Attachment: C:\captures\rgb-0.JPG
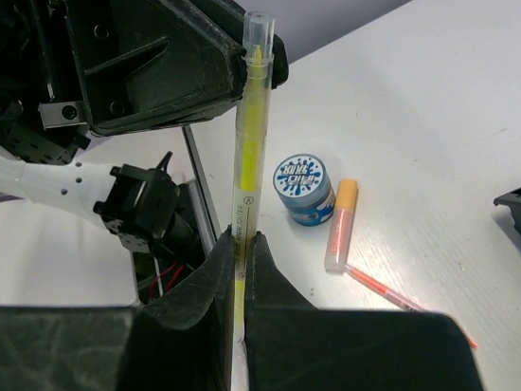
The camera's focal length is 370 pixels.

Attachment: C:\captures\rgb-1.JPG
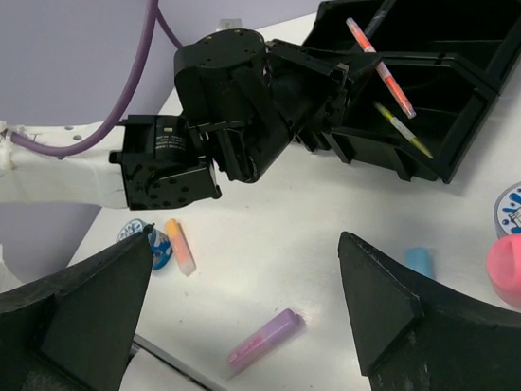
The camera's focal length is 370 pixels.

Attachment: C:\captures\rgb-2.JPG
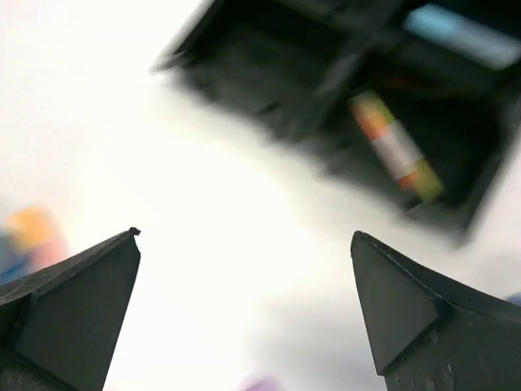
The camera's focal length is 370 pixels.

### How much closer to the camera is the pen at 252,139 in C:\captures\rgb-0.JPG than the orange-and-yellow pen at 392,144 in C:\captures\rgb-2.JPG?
0.275 metres.

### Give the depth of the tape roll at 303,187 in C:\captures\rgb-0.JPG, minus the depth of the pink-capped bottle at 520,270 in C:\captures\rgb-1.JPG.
0.200 metres.

